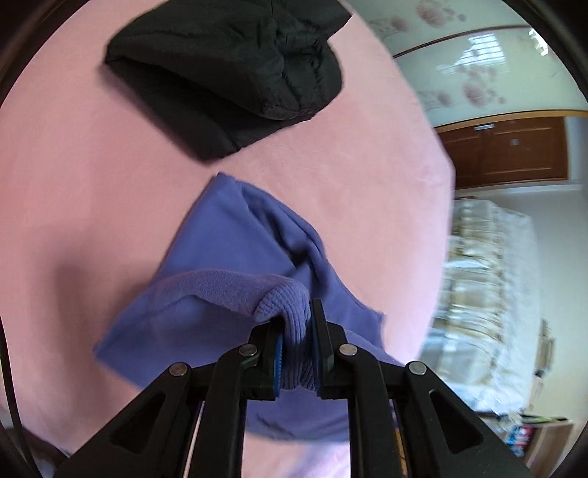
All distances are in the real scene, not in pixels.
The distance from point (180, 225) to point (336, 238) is twenty-seven centimetres.
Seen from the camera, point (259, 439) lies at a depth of twenty-nine centimetres.
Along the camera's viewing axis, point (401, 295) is fifty-eight centimetres out.
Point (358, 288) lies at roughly forty-five centimetres from the camera.
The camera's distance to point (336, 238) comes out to forty-two centimetres.
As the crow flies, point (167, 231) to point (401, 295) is fifty-nine centimetres.
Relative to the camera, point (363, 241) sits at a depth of forty-seven centimetres.
